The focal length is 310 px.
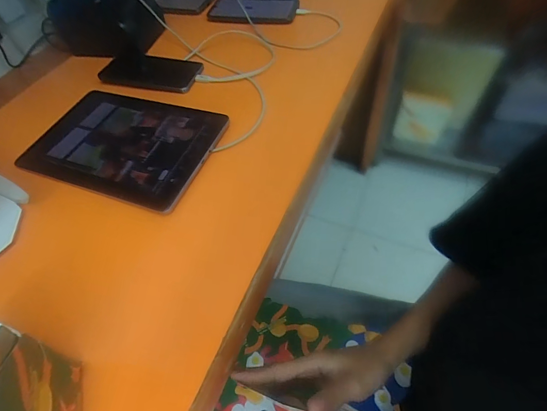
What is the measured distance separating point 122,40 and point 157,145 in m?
0.26

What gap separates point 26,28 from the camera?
0.57 meters

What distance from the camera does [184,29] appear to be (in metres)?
0.65

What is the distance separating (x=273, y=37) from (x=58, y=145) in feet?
1.42

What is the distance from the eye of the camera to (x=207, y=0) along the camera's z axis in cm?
67.0

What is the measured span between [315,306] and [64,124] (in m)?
0.47

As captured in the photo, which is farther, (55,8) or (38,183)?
(55,8)

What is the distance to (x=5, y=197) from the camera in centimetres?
37.4

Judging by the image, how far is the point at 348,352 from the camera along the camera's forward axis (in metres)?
0.32

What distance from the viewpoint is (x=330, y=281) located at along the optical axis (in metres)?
1.21

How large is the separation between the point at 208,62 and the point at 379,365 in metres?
0.50

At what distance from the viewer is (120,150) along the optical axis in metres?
0.40

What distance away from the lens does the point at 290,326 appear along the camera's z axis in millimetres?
504

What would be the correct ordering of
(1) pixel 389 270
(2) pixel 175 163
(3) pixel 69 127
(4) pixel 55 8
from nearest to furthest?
(2) pixel 175 163, (3) pixel 69 127, (4) pixel 55 8, (1) pixel 389 270

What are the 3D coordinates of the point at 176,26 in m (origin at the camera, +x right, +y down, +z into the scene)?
(-0.201, -0.370, 0.639)

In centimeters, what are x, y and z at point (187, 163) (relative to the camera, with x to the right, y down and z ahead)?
(-10.6, -5.1, 38.1)

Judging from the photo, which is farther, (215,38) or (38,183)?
(215,38)

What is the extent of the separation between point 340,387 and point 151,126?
0.38 m

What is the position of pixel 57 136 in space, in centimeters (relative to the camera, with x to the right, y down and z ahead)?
(-30.4, -9.7, 43.4)

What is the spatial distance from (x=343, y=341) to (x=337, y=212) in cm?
76.7

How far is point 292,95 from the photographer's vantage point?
672 millimetres

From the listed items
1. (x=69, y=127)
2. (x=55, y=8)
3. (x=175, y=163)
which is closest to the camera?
(x=175, y=163)

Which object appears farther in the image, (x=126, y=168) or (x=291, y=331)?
(x=291, y=331)
